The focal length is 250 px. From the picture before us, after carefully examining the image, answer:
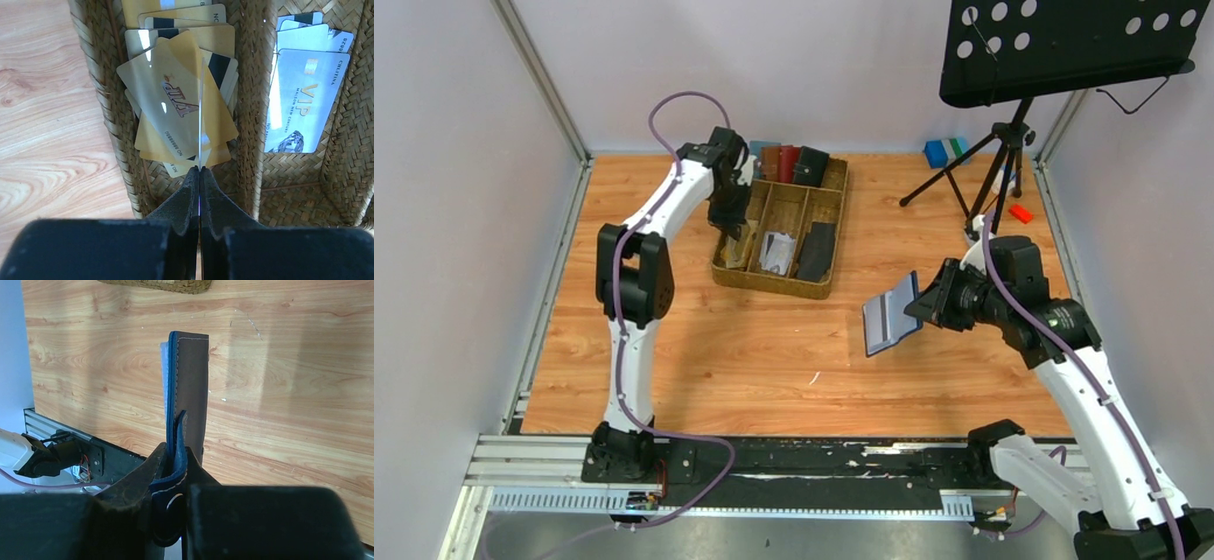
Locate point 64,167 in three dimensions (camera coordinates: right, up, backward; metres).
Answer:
(-0.103, -0.024, -0.220)

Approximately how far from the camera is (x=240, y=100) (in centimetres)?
18.1

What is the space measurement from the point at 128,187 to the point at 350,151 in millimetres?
167

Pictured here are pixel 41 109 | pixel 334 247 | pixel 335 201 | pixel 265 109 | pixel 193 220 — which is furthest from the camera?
pixel 335 201

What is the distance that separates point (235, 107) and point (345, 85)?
0.086m

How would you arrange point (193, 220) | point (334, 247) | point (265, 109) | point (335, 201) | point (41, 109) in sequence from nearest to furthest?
1. point (334, 247)
2. point (193, 220)
3. point (265, 109)
4. point (41, 109)
5. point (335, 201)

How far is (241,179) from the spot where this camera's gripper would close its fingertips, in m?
0.073

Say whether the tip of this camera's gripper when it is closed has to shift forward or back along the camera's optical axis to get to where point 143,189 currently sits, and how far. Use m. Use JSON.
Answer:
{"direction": "forward", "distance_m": 0.053}

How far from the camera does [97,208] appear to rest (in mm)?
248

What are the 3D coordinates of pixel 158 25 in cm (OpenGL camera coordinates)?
(-1.8, 7.1, -15.7)

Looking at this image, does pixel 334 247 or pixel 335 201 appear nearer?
pixel 334 247

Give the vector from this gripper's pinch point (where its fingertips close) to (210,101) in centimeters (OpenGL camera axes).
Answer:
(0.8, 4.6, -2.7)

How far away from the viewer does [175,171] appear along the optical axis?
0.213 metres

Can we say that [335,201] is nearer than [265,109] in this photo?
No

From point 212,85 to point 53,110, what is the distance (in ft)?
0.388

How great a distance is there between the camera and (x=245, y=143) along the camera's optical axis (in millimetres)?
178

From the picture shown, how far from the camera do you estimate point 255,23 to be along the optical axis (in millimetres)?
129

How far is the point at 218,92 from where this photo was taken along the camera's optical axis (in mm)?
173

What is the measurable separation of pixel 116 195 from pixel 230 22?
0.579 ft

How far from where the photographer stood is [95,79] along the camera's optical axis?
11.7cm

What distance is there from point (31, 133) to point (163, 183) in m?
0.112

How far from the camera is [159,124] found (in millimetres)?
186

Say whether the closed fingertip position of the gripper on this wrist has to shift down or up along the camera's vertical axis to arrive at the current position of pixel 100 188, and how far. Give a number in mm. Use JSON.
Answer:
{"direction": "down", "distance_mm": 26}

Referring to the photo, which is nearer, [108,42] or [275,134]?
[108,42]

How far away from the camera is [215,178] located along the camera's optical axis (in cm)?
23.1

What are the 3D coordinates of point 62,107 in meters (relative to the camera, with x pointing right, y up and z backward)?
(-0.091, 0.024, -0.190)

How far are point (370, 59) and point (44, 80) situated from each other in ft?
0.724
